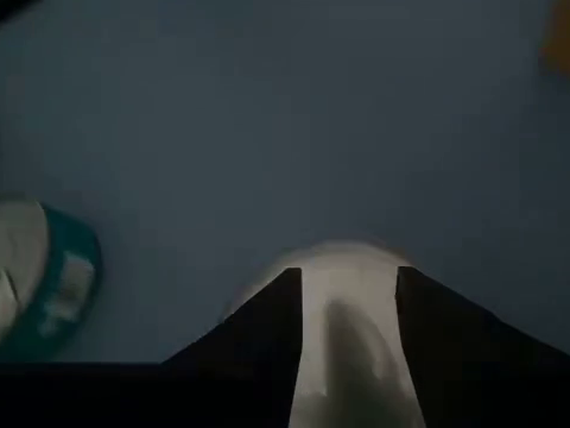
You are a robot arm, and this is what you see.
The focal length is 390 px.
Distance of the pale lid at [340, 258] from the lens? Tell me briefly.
The distance from the camera to the pale lid at [340, 258] is 0.165m.
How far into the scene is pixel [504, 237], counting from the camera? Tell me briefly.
Pixel [504, 237] sits 0.147m from the camera.
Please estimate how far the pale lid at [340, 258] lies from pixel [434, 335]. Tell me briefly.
Straight-line distance, the pale lid at [340, 258] to pixel [434, 335]: 0.089m.
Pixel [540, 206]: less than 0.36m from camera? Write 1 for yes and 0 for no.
1
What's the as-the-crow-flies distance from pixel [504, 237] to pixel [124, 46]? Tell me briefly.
Pixel [124, 46] lies at a distance from pixel [504, 237] of about 0.283m.
